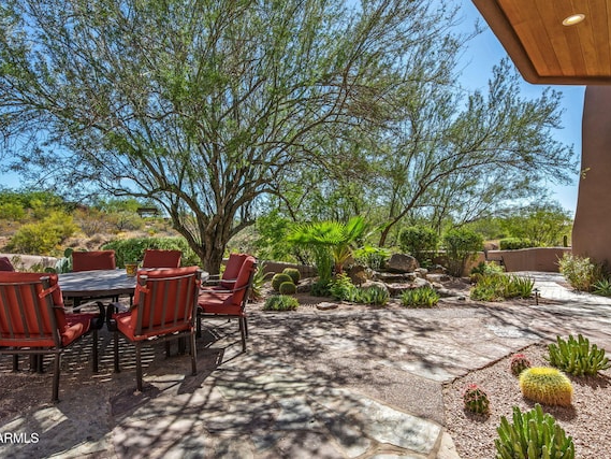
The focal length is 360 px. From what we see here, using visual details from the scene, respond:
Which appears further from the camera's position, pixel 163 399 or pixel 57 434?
pixel 163 399

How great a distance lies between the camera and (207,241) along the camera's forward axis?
24.0 feet

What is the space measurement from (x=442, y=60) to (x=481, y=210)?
6514 mm

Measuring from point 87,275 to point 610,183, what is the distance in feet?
35.8

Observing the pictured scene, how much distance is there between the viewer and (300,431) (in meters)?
2.25

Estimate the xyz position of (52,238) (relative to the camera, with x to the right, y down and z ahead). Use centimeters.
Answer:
(-937, 32, 1331)

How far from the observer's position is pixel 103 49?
17.2 ft

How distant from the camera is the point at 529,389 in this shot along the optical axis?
258cm

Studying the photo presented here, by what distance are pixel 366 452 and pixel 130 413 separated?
1633mm

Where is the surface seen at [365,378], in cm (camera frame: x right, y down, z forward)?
(50, 124, 300)

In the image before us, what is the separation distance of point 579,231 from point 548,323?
6.11m

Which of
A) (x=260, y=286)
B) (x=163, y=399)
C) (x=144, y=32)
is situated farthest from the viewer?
(x=260, y=286)

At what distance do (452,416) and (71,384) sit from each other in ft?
9.89

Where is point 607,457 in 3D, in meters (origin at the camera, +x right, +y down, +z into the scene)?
(1.62, 1.22, 1.94)

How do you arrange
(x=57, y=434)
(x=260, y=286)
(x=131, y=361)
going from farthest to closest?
(x=260, y=286) > (x=131, y=361) > (x=57, y=434)

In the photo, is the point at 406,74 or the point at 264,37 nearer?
the point at 264,37

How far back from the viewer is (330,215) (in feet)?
31.8

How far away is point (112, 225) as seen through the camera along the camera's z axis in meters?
18.4

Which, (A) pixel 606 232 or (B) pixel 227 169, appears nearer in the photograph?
(B) pixel 227 169

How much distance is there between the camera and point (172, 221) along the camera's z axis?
27.5ft

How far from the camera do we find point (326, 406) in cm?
254

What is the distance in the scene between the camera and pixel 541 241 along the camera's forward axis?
51.5 feet

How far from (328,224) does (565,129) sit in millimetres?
6997
